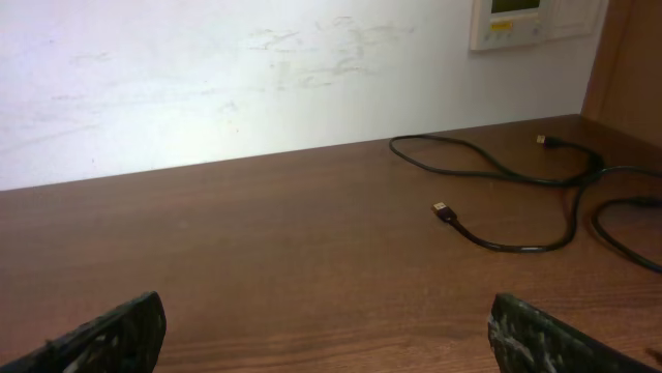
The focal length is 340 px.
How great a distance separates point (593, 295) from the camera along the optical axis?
0.945ft

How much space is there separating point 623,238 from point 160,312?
433 millimetres

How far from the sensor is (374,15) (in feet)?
1.741

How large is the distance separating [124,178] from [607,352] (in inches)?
26.55

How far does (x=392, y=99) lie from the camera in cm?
60.3

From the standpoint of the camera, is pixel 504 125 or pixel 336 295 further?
pixel 504 125

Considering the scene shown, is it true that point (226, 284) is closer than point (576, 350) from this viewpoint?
No

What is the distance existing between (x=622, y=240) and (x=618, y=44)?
0.419 meters

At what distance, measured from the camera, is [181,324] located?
0.305 m

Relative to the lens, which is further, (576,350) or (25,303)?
(25,303)

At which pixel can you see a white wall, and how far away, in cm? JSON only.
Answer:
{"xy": [260, 73], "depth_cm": 55.5}

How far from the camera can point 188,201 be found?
1.642 feet

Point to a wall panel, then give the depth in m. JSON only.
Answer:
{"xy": [533, 22], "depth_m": 0.553}

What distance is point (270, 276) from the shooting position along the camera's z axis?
1.142 ft

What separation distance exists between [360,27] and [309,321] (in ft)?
1.477

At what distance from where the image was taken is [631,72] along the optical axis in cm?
54.5

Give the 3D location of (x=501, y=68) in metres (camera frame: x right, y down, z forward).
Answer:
(0.311, -0.209, 0.598)

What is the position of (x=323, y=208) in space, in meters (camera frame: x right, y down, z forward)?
(-0.006, 0.031, 0.448)

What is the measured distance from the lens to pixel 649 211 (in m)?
0.378
